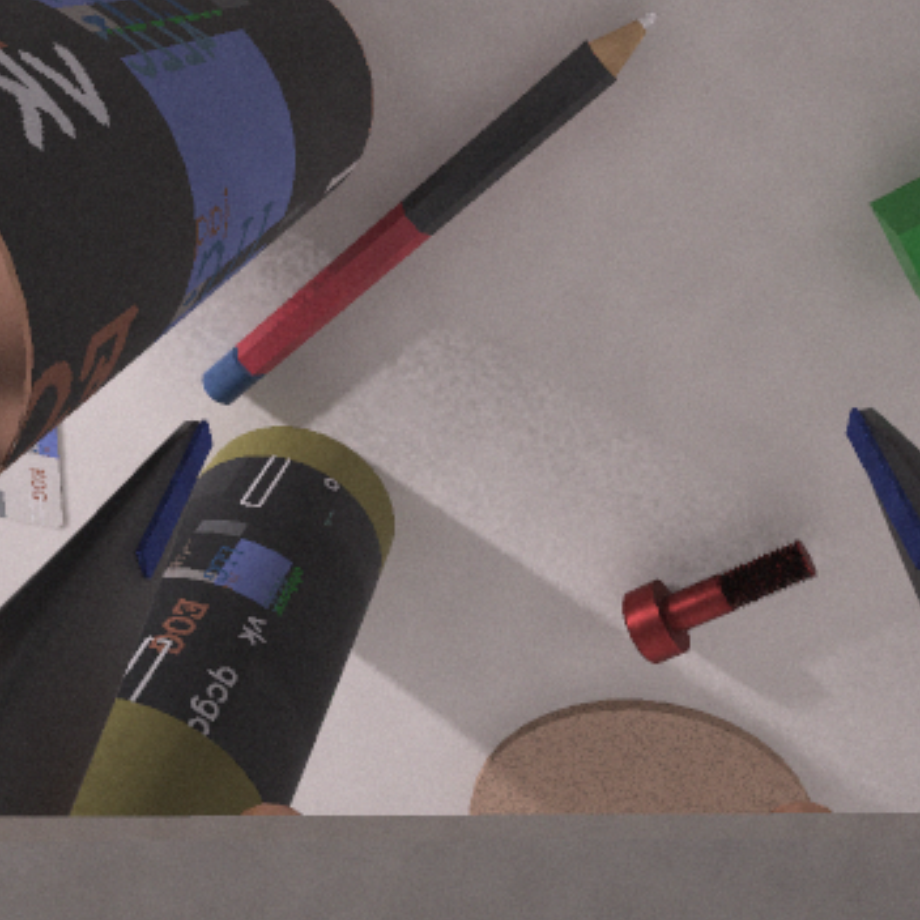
Depth aside, aligning with the can needs a move of 4.8 cm left and 4.7 cm up.
Before approaching the bolt, the arm must first move 3.9 cm right and 9.6 cm down.
The fingertips will meet the pencil after a gripper-frame move of 2.1 cm left, 0.2 cm up and 7.7 cm forward.
